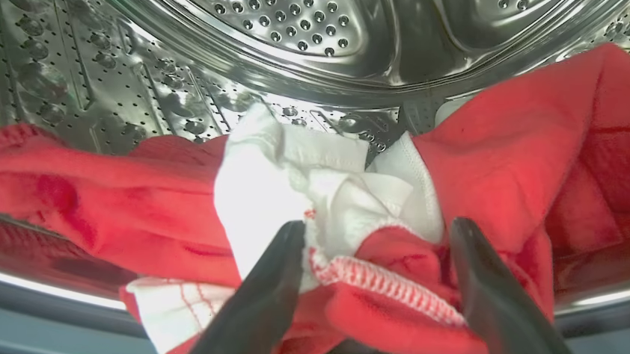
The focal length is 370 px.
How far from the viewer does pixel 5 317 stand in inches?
5.24

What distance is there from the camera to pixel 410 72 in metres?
0.342

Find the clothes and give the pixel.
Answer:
(536, 134)

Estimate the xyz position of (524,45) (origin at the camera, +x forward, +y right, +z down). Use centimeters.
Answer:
(29.7, 18.1, -11.6)

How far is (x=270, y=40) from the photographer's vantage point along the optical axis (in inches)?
13.63

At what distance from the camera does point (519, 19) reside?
0.294 meters

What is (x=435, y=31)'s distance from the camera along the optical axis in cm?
31.6

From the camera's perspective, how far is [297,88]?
36.0 centimetres

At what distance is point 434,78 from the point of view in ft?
1.108

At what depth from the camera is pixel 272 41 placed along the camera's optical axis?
34.7 centimetres
